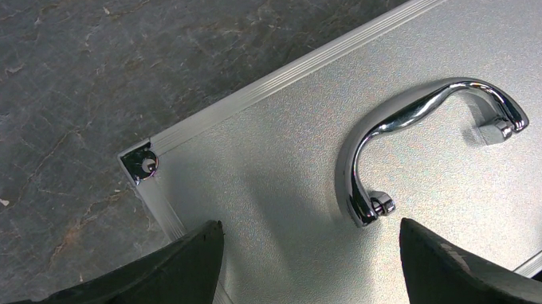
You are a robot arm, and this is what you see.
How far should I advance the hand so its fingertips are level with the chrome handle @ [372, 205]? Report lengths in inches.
0.4
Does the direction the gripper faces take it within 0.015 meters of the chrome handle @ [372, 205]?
No.
